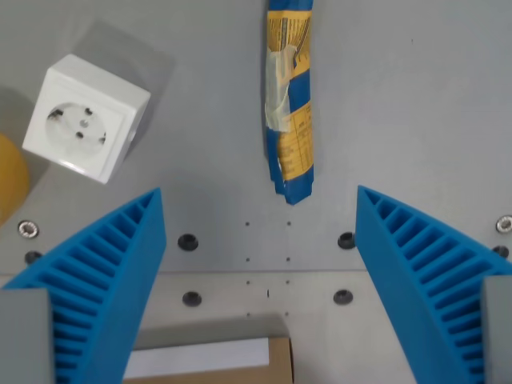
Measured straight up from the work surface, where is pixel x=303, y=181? Its height is 0.031 m.
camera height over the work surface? The camera is at 0.366 m.
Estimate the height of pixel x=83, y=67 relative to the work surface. It's 0.016 m up.
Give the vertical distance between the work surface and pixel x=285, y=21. Its height is 0.035 m.
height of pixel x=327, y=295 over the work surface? It's 0.000 m up.
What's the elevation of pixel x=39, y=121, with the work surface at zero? It's 0.046 m up.
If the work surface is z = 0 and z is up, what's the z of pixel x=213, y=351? Its height is 0.016 m.
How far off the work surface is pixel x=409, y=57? Its height is 0.000 m.
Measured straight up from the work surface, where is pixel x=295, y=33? Its height is 0.035 m.
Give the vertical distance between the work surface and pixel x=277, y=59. Its height is 0.036 m.
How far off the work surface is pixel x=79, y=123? It's 0.033 m up.
